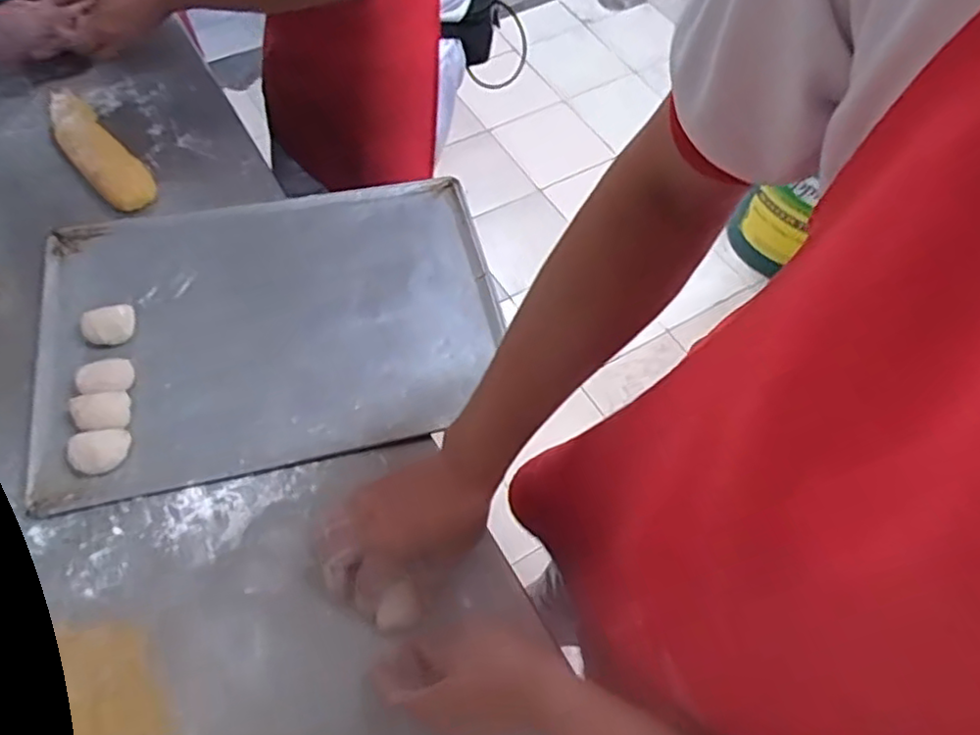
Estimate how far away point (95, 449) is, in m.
0.588
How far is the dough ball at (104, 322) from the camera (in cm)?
65.7
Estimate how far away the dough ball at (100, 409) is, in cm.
61.5
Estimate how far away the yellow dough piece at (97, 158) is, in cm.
80.2
